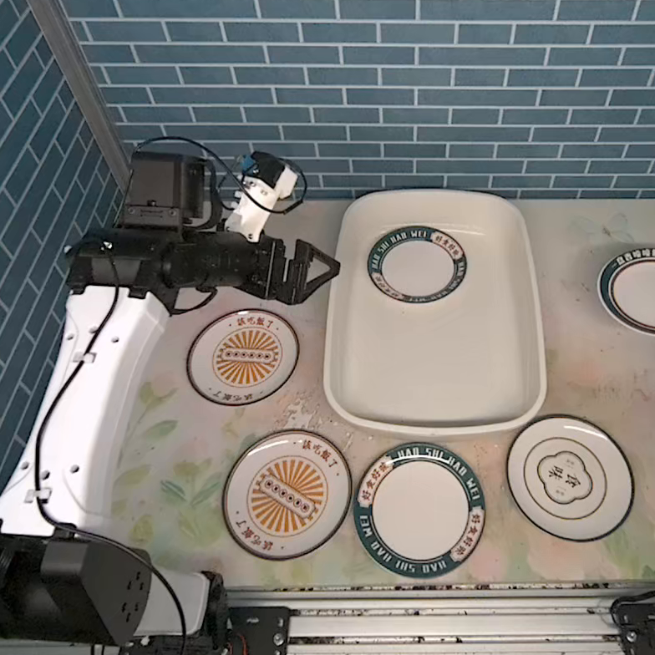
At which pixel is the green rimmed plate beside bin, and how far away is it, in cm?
(415, 264), 112.2 cm
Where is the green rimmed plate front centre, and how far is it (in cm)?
(419, 510), 84.8 cm
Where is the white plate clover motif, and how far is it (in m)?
(569, 478), 0.881 m
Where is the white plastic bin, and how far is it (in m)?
(434, 327), 1.044 m
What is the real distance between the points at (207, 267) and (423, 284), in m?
0.543
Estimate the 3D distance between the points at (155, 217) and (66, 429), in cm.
20.1
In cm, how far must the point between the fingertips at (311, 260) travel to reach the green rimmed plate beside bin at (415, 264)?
41.0
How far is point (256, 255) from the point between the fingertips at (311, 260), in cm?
10.2
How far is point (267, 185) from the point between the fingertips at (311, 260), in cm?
12.3
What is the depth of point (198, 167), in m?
0.588
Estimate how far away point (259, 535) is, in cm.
82.6
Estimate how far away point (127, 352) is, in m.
0.459
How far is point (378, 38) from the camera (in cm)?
99.5
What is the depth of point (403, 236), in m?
1.161
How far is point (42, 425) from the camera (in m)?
0.428
